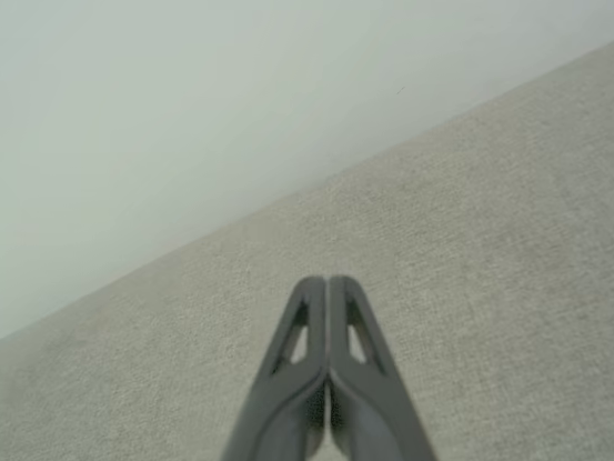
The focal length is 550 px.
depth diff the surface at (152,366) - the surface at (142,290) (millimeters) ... -123
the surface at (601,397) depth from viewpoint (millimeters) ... 202
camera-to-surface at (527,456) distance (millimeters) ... 199
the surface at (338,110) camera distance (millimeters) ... 641
